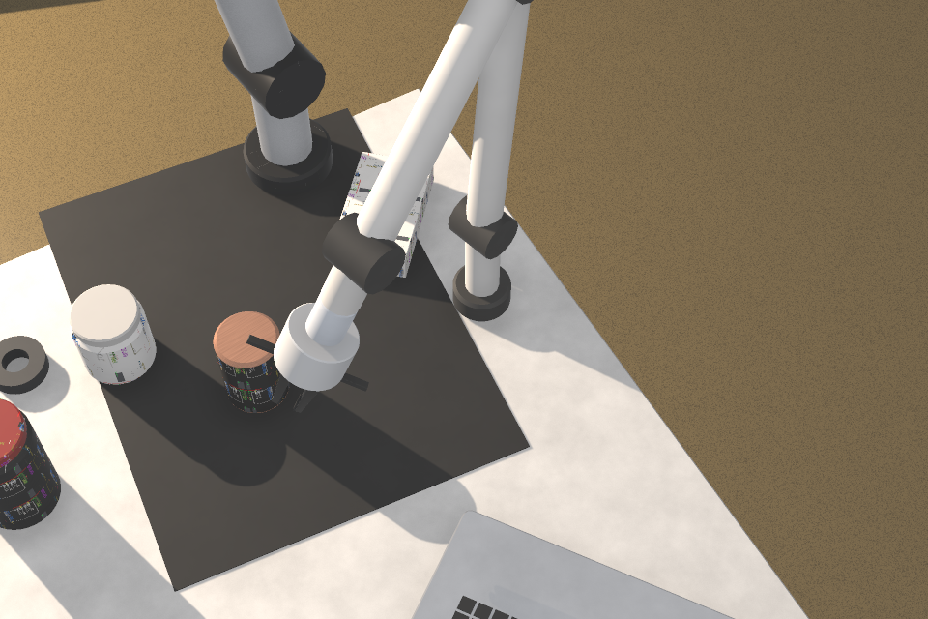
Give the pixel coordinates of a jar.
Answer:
[112, 334]

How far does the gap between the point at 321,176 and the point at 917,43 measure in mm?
1648

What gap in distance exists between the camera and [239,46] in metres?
1.606

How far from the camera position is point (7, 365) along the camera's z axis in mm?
1664

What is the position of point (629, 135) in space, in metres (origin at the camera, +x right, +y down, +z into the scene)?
(0.330, -0.346, 2.796)

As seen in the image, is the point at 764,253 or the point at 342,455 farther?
the point at 764,253

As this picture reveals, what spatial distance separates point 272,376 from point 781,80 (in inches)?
65.18

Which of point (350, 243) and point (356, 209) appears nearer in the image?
point (350, 243)

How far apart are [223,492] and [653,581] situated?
1.594 feet

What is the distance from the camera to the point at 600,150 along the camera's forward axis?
2775 millimetres

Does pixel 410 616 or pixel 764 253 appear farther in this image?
pixel 764 253

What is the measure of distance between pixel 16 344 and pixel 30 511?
0.760ft

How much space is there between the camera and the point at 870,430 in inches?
95.68

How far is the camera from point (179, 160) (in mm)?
2761

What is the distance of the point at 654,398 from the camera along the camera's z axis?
2.465 m

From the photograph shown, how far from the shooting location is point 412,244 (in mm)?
1736

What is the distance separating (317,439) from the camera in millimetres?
1609

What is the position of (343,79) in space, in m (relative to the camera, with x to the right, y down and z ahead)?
(-0.247, -0.471, 2.878)
